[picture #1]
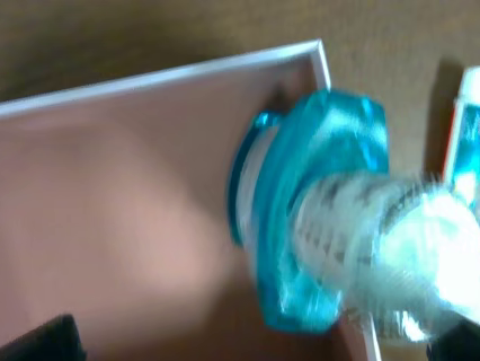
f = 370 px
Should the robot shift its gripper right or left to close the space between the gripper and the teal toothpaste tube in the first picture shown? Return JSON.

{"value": "right"}

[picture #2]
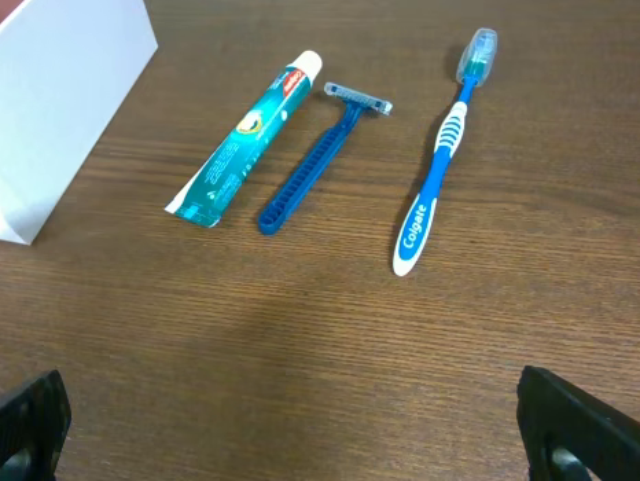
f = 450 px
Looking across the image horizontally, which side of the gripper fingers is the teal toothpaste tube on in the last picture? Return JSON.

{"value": "left"}

